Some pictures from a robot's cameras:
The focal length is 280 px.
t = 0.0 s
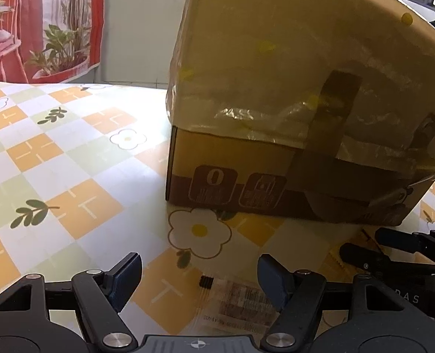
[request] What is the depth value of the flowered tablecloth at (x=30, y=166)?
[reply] 9.7 inches
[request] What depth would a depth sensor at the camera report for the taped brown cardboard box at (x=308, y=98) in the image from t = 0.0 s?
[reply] 7.1 inches
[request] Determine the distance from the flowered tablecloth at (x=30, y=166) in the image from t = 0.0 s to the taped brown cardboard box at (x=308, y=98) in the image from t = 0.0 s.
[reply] 10.8 inches
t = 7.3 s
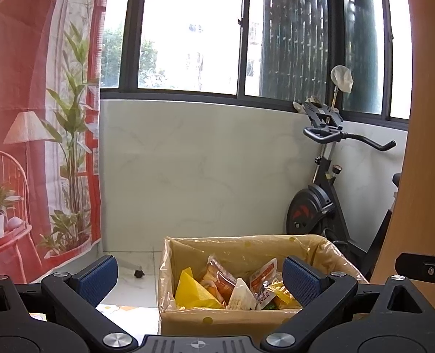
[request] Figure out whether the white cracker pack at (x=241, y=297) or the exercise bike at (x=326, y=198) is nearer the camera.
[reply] the white cracker pack
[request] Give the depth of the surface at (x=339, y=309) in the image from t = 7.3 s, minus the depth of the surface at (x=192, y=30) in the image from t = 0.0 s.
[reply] -3.0 inches
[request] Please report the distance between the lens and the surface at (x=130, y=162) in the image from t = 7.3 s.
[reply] 63.8 inches
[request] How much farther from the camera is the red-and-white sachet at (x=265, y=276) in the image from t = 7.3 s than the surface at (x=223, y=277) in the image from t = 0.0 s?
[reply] 8.1 inches
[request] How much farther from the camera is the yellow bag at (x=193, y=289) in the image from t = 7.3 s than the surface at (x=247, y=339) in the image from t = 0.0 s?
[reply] 12.3 inches
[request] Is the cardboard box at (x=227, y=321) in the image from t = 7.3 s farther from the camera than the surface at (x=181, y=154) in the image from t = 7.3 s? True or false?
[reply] false
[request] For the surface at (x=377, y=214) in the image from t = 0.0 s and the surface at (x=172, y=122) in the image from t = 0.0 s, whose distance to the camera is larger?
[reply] the surface at (x=377, y=214) in the image from t = 0.0 s
